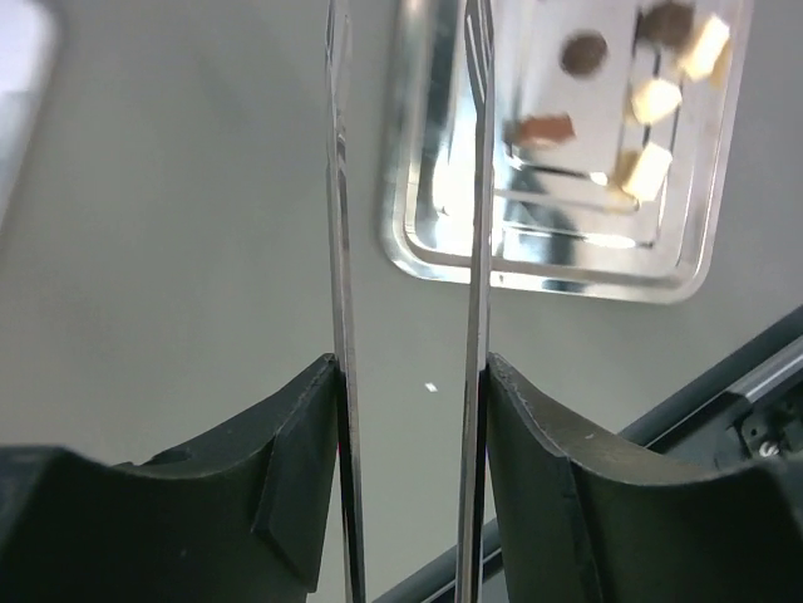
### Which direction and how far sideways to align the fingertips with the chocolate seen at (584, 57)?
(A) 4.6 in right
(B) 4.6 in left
A

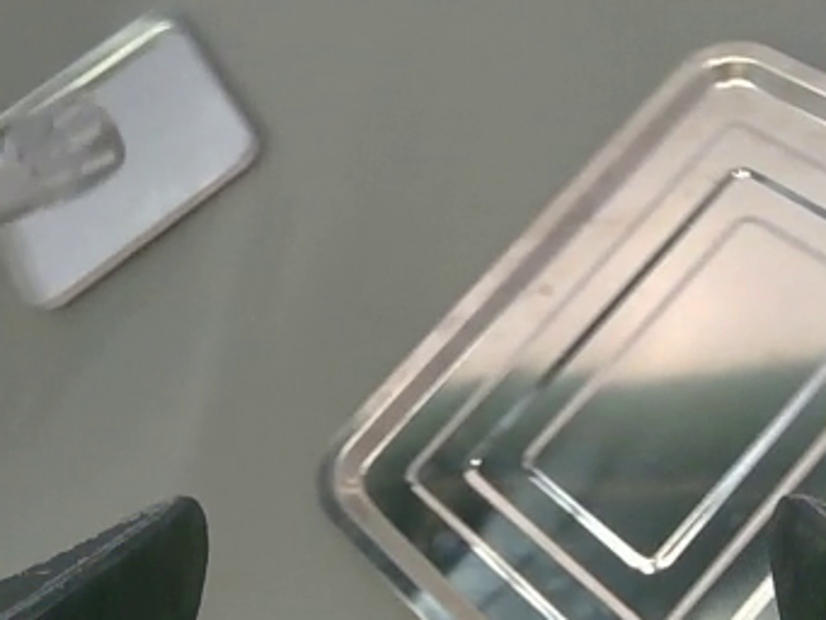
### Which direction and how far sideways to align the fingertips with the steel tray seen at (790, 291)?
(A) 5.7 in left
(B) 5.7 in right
B

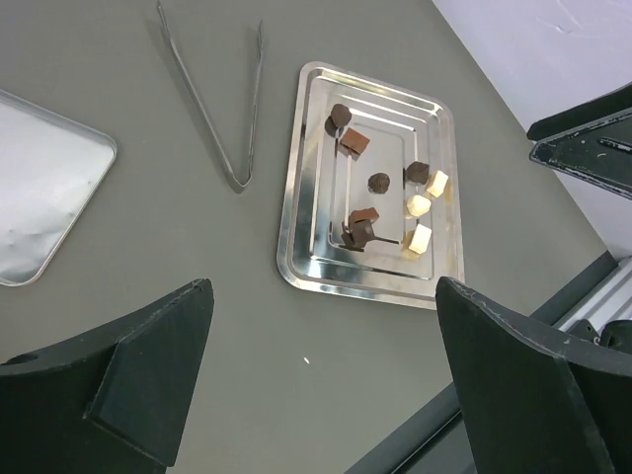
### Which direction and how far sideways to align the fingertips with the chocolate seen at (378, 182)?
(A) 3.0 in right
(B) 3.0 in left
A

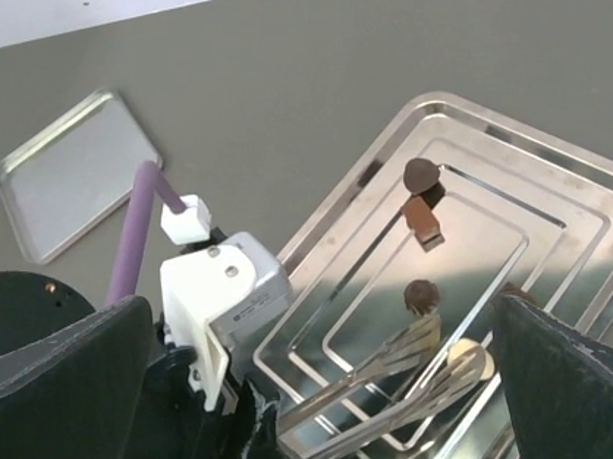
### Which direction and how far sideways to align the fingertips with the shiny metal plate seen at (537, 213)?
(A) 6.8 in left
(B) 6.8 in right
B

